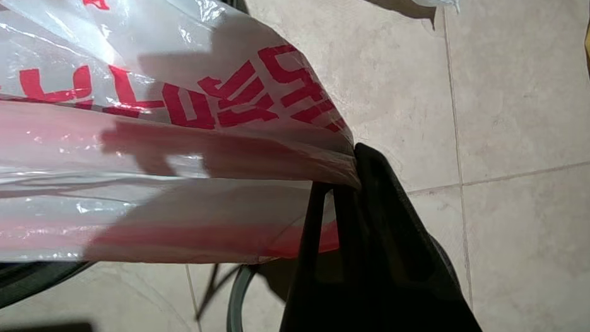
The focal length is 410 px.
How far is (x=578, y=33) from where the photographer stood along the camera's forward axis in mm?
421

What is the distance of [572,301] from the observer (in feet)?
1.519

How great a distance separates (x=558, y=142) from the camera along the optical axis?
1.431 ft

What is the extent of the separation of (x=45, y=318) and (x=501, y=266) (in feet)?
1.622

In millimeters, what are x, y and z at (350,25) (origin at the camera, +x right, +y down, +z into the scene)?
(56, -141, 408)

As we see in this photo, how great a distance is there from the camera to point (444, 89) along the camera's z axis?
1.384 ft

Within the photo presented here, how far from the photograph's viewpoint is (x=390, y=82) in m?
0.418

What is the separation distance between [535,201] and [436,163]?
0.420ft

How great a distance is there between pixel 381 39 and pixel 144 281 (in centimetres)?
34.9

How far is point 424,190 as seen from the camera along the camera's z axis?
43.4cm

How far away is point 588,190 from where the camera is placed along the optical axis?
1.462 feet

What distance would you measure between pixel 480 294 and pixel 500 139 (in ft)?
0.587

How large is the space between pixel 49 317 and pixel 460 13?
20.65 inches

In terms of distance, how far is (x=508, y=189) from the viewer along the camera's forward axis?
44.0cm

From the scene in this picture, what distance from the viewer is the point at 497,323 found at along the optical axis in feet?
1.510

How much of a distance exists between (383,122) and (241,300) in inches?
9.55

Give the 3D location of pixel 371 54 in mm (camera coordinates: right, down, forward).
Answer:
(78, -114, 413)

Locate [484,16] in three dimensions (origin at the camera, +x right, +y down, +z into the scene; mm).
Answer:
(198, -157, 414)
